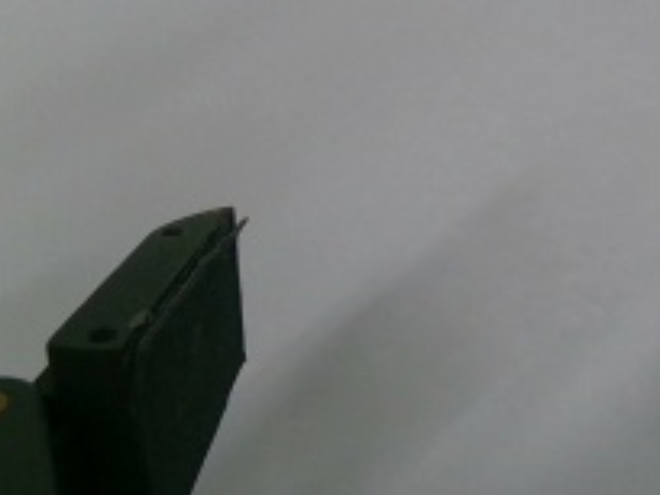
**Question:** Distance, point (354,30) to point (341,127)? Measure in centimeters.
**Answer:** Estimated: 2.7 centimeters.

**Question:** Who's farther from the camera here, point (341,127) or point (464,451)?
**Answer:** Point (341,127) lies farther out.

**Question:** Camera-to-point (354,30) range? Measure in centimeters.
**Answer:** The depth is 16.7 centimeters.

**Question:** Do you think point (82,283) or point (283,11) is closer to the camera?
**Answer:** I'd say point (82,283).

